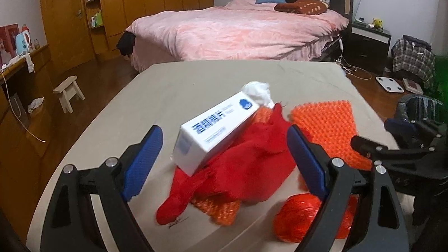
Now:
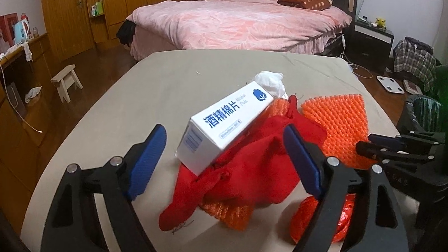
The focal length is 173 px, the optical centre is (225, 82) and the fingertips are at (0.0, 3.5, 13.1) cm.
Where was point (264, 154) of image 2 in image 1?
[247, 156]
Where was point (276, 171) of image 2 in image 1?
[261, 172]
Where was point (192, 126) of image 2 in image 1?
[182, 132]
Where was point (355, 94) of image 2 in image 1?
[343, 101]
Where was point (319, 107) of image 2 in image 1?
[308, 113]
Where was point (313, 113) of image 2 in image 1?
[302, 118]
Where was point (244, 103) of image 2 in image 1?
[230, 112]
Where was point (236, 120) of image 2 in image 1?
[221, 127]
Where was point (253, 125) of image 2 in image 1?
[238, 131]
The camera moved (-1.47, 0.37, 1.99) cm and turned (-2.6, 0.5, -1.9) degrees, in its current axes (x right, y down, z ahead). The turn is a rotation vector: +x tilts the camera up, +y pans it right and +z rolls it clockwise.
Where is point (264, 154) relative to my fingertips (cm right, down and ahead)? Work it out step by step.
Match in image 1: (247, 156)
Lens distortion: too large to triangulate
Depth by eye ≈ 12.0 cm
Right of the camera ≈ 2.9 cm
Down from the camera ≈ 5.4 cm
Offset = (right, down, depth) - fingertips = (2.9, 5.4, 12.0) - (0.0, 3.5, 13.1) = (2.9, 1.9, -1.1) cm
Between the fingers? maybe
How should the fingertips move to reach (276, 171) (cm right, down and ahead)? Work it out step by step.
Match in image 1: (261, 172)
Lens distortion: too large to triangulate
Depth by eye ≈ 12.1 cm
Right of the camera ≈ 4.1 cm
Down from the camera ≈ 7.1 cm
Offset = (right, down, depth) - fingertips = (4.1, 7.1, 12.1) - (0.0, 3.5, 13.1) = (4.1, 3.6, -1.0) cm
Between the fingers? no
